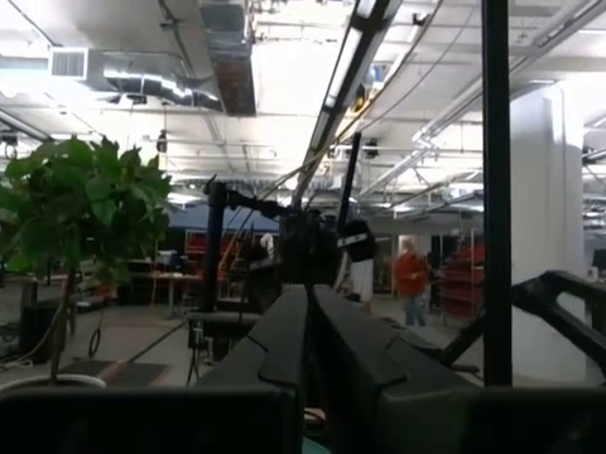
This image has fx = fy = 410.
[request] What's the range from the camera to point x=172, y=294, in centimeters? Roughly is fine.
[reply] 556
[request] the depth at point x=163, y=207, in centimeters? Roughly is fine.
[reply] 46
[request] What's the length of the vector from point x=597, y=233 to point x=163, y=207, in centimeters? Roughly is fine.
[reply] 602
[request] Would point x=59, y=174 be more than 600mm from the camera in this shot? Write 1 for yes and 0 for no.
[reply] 0
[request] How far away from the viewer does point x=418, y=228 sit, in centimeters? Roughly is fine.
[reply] 526
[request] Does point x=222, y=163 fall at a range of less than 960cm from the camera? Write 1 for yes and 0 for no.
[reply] 1
